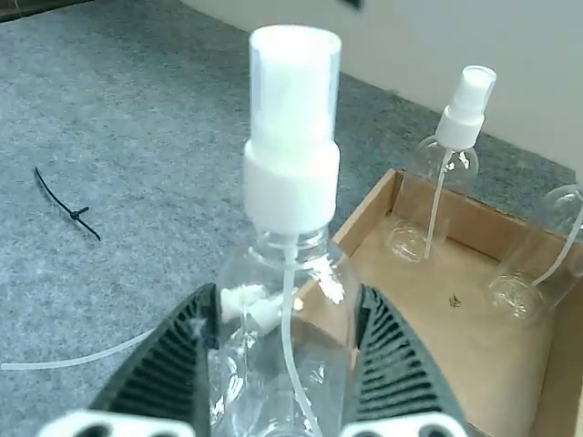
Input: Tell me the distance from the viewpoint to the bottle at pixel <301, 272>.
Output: approximately 10 cm
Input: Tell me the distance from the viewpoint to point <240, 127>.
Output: approximately 41 cm
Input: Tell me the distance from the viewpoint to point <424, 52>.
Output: approximately 44 cm
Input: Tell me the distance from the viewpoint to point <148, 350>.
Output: approximately 9 cm
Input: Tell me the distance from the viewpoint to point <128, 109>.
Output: approximately 41 cm
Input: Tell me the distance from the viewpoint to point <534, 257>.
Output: approximately 25 cm
